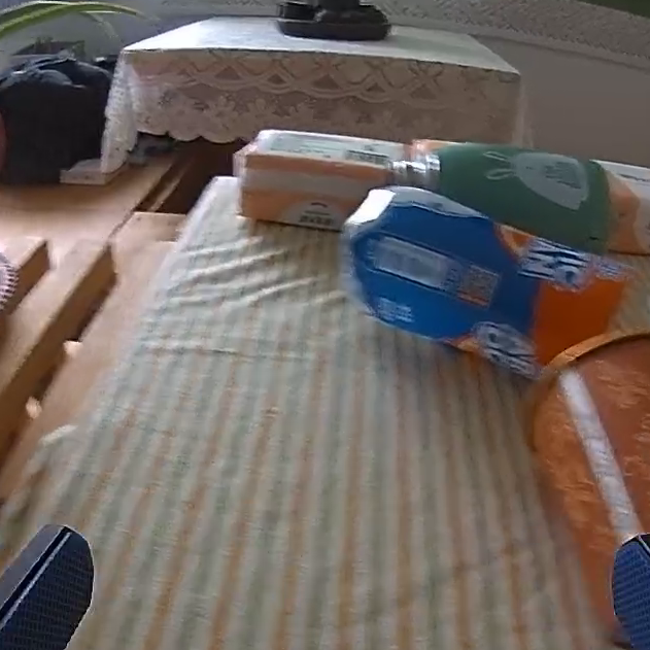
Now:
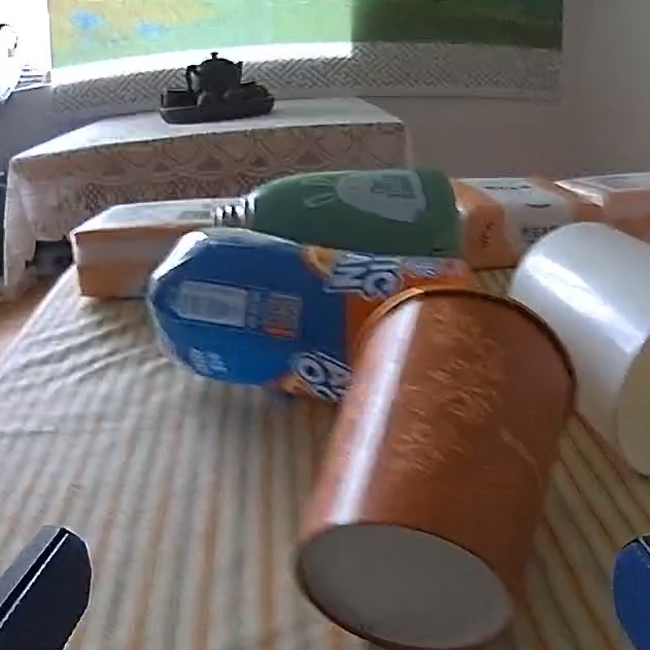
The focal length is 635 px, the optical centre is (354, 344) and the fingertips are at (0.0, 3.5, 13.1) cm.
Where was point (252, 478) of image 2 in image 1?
[432, 423]
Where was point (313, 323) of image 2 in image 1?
[505, 299]
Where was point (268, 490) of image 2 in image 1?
[447, 437]
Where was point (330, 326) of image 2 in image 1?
[519, 303]
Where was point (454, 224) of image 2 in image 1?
[607, 215]
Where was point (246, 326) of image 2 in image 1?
[443, 288]
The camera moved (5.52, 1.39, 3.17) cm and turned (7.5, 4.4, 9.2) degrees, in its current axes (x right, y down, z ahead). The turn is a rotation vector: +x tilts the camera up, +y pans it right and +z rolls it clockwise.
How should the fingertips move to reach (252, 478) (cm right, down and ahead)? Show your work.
Same point in image 1: (432, 423)
Lens distortion: small
Without the rotation = (432, 423) rotated by (-7.5, -4.4, -9.2) degrees = (403, 498)
Shift in x = 403 - 252 = 151 px
Pixels from centre = 403 - 354 = 49 px
Depth = (focal length * move right - pixels from centre * move ahead) / shift = (635 * 5.52 - 49 * 3.17) / 151 = (3505.2 - 155.33) / 151 = 3349.87 / 151 = 22.2 cm
Right of the camera = (x - centre x) * depth / focal length = (252 - 354) * 22.2 / 635 = -3.6 cm
Down from the camera = (y - centre y) * depth / focal length = (478 - 344) * 22.2 / 635 = 4.7 cm
Offset = (right, down, depth) - fingertips = (-3.6, 4.7, 22.2) - (0.0, 3.5, 13.1) = (-3.6, 1.2, 9.1) cm
Is that point where the fingertips would close? no
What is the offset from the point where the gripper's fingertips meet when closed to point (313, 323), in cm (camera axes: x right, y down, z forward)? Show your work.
Same point in image 1: (505, 299)
Lens distortion: small
Without the rotation = (505, 299) rotated by (-7.5, -4.4, -9.2) degrees = (452, 363)
Shift in x = 452 - 313 = 139 px
Pixels from centre = 452 - 354 = 98 px
Depth = (focal length * move right - pixels from centre * move ahead) / shift = (635 * 5.52 - 98 * 3.17) / 139 = (3505.2 - 310.66) / 139 = 3194.54 / 139 = 23.0 cm
Right of the camera = (x - centre x) * depth / focal length = (313 - 354) * 23.0 / 635 = -1.5 cm
Down from the camera = (y - centre y) * depth / focal length = (323 - 344) * 23.0 / 635 = -0.8 cm
Offset = (right, down, depth) - fingertips = (-1.5, -0.8, 23.0) - (0.0, 3.5, 13.1) = (-1.5, -4.3, 9.9) cm
Is that point where the fingertips would close? no
